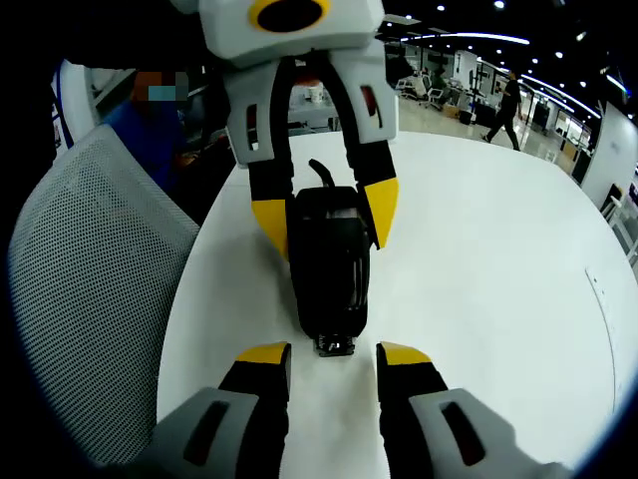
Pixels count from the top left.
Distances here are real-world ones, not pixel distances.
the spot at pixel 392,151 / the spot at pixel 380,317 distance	31.6cm
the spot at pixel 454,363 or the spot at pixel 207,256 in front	the spot at pixel 454,363
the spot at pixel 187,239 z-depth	23.1cm
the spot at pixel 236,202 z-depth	27.1cm
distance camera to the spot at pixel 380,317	15.4cm
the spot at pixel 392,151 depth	35.4cm
